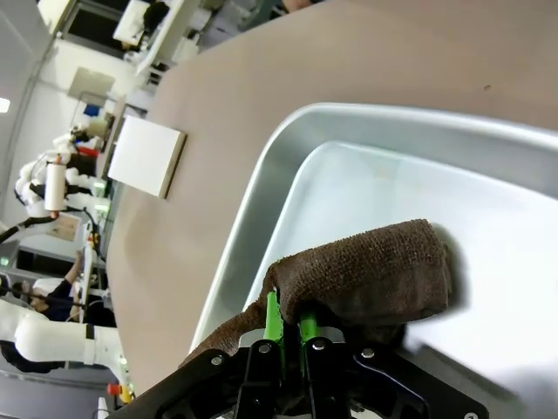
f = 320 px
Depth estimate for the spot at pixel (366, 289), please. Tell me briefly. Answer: The spot at pixel (366, 289) has a depth from the camera of 12.1 cm.
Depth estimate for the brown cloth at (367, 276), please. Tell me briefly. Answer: The brown cloth at (367, 276) has a depth from the camera of 12.1 cm.
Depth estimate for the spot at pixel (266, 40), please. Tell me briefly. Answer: The spot at pixel (266, 40) has a depth from the camera of 33.6 cm.
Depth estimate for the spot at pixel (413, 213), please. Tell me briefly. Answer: The spot at pixel (413, 213) has a depth from the camera of 14.9 cm.
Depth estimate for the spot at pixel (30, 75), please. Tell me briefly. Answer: The spot at pixel (30, 75) has a depth from the camera of 365.4 cm.
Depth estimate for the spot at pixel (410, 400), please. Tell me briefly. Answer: The spot at pixel (410, 400) has a depth from the camera of 7.4 cm.
